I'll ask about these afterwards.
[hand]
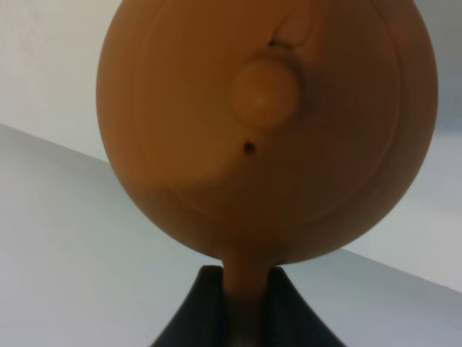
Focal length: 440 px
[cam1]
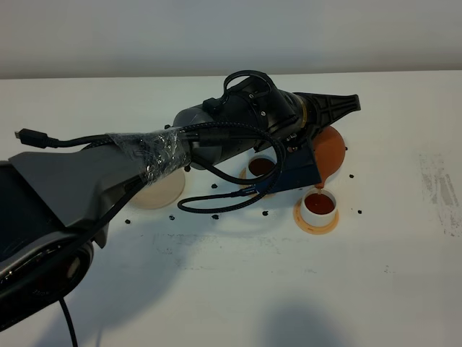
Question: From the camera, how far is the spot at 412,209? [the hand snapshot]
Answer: 288 millimetres

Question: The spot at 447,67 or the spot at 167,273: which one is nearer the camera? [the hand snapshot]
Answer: the spot at 447,67

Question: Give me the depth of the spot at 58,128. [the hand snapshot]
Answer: 429 millimetres

